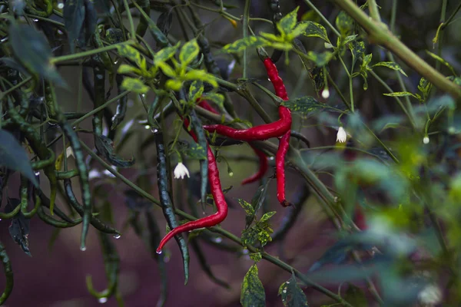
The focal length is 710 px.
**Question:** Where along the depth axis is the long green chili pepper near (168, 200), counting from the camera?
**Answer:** 66.0 cm

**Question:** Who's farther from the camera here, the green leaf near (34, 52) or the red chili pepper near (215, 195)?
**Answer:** The red chili pepper

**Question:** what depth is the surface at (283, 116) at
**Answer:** 68.1 cm

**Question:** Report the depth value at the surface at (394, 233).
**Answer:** 45.0 cm

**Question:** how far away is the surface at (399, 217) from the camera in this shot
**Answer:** 45.3 cm

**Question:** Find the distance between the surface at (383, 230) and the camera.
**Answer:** 44.6 cm

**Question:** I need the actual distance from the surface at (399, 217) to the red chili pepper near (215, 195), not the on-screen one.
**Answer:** 24.4 cm

